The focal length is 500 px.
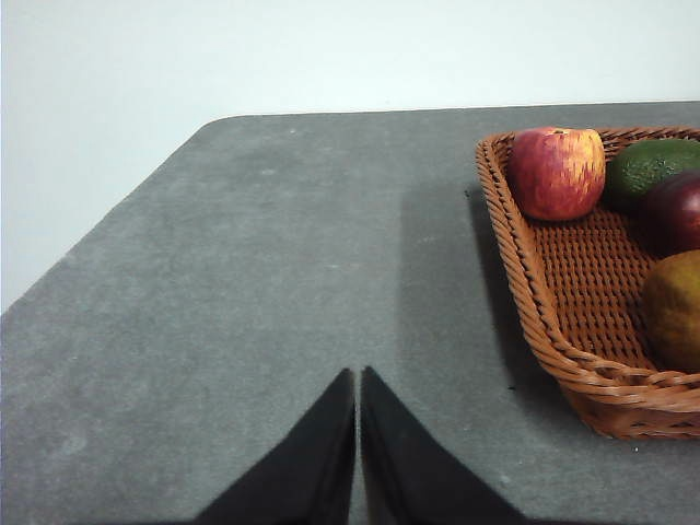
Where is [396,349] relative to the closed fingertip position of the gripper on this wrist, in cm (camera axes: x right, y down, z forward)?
(2.2, 2.2, 17.2)

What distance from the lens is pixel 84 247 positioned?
41.6 centimetres

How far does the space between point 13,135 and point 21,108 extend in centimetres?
4.7

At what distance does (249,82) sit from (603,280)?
0.547m

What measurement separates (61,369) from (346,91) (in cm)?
52.1

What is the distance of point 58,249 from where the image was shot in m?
0.849

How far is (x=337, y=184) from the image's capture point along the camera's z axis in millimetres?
500

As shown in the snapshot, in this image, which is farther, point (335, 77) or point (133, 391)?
point (335, 77)

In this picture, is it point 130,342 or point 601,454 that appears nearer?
point 601,454

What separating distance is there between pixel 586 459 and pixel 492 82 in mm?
562

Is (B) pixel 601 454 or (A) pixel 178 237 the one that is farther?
(A) pixel 178 237

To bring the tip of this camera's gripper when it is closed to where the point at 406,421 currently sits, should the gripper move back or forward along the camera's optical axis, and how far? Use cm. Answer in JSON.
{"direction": "back", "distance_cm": 3.0}

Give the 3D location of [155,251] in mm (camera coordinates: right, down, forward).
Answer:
(-165, -10, 405)

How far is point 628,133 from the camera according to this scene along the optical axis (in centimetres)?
40.3

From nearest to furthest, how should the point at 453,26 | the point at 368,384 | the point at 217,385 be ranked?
the point at 368,384
the point at 217,385
the point at 453,26

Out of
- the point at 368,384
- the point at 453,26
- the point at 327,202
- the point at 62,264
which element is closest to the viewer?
the point at 368,384

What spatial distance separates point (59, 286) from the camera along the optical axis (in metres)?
0.370

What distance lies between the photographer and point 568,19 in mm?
628

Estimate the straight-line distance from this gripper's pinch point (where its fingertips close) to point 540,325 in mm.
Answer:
125

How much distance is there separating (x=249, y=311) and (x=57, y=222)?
657 mm

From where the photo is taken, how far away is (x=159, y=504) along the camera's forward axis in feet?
0.724

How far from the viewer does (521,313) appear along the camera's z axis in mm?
231

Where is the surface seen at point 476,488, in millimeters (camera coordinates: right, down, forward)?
(17, 33, 73)

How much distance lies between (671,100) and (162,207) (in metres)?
0.666

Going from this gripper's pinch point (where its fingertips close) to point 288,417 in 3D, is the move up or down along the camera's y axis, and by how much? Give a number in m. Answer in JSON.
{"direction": "down", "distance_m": 0.050}

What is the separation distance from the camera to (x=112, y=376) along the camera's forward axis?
288 mm

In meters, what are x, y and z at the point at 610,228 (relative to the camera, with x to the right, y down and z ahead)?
(0.191, -0.027, 0.377)
